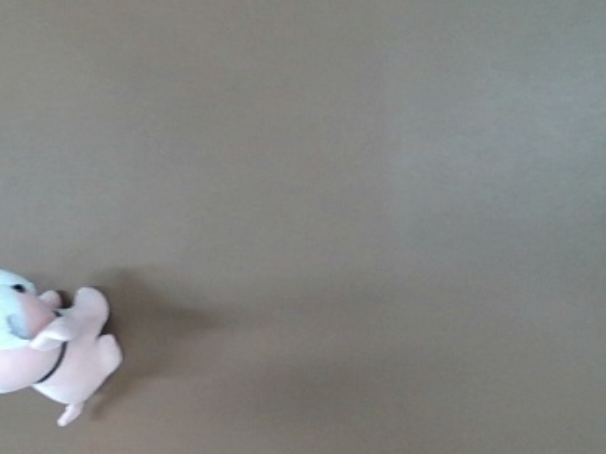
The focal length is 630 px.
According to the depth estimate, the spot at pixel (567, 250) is 22.2 inches from the camera.
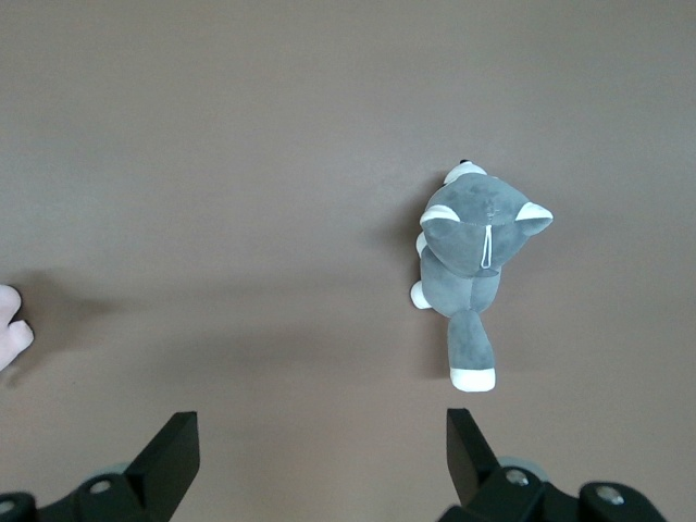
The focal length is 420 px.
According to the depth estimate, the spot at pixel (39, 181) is 22.6 inches from the camera.
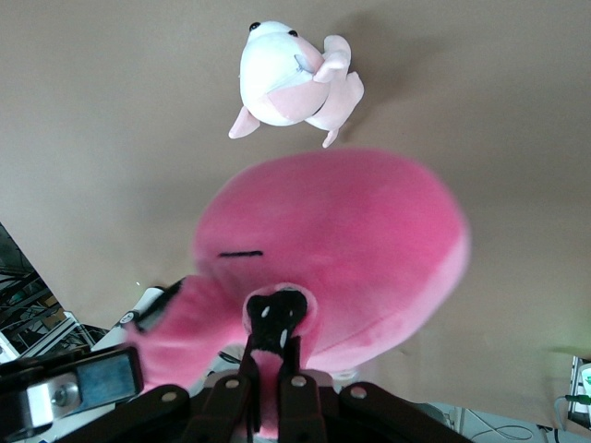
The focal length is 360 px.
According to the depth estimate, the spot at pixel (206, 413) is 3.8 inches from the camera.
